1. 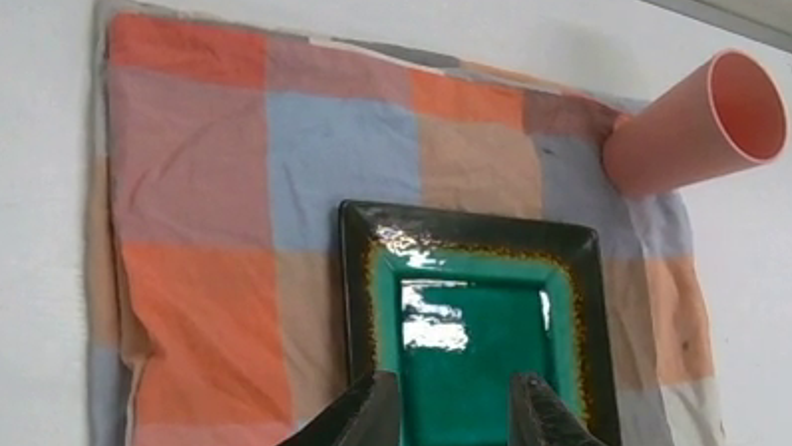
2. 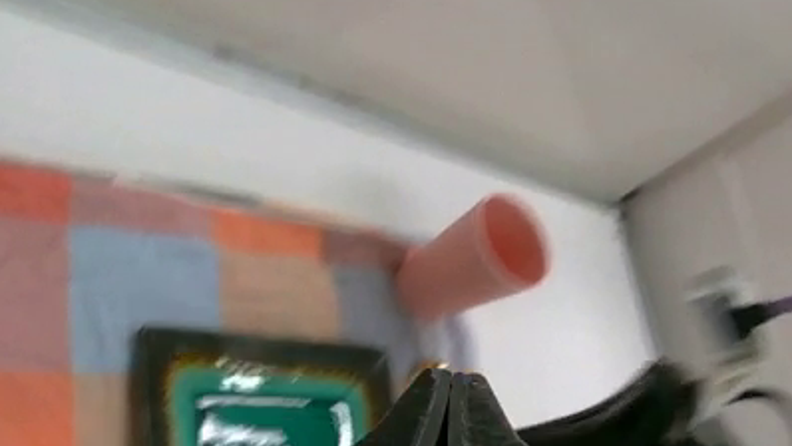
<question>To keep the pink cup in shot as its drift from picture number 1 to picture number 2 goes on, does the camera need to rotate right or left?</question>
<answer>left</answer>
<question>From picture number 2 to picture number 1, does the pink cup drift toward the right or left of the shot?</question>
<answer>right</answer>
